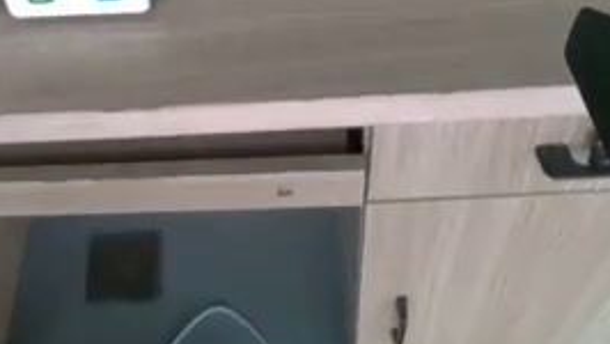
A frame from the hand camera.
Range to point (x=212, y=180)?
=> 541 mm.
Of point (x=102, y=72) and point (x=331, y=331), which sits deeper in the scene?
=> Point (x=331, y=331).
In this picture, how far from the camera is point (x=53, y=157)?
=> 534 mm.
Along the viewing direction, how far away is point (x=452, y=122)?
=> 508 mm.
